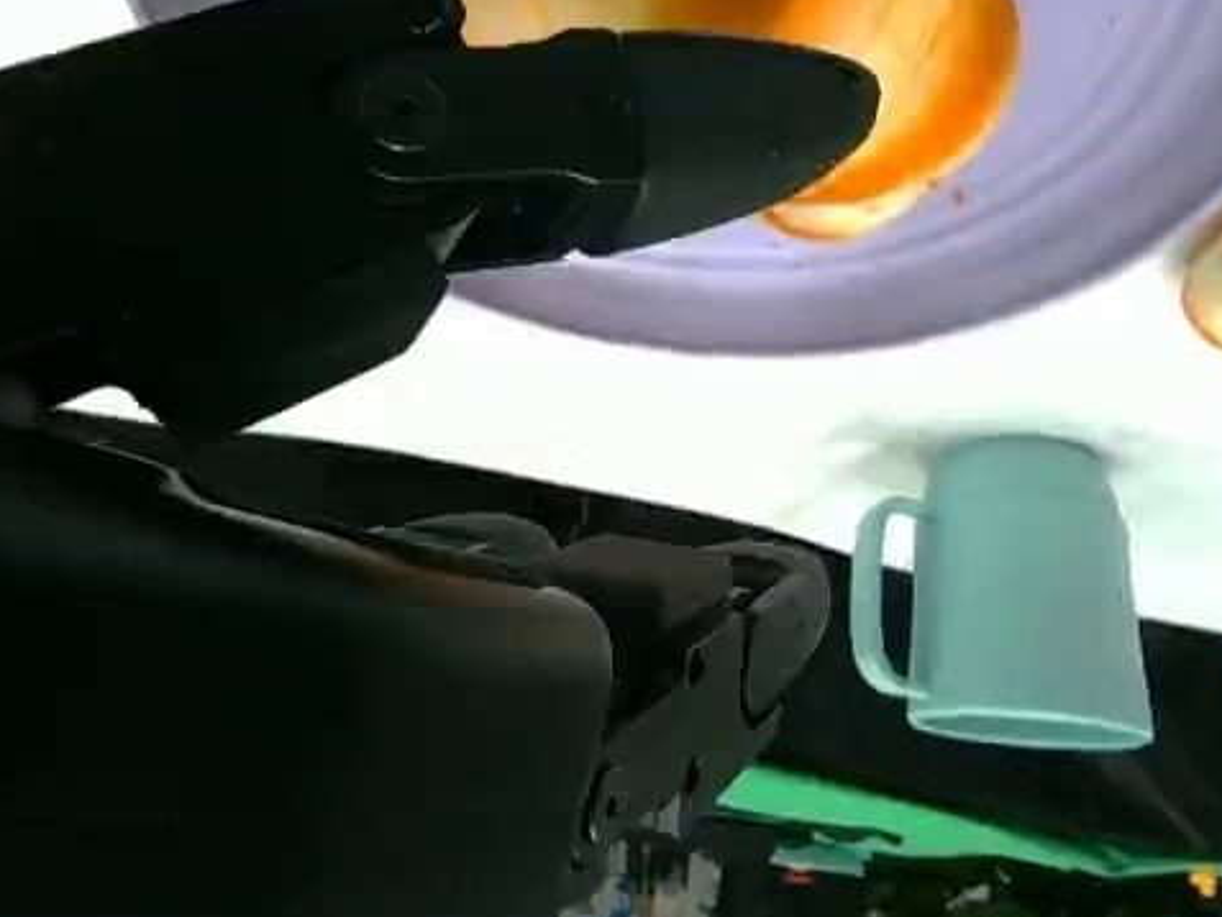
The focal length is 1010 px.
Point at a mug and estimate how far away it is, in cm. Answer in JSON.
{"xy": [1026, 649], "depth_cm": 31.8}
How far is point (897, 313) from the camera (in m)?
0.243
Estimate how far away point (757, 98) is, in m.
0.098
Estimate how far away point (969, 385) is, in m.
0.323
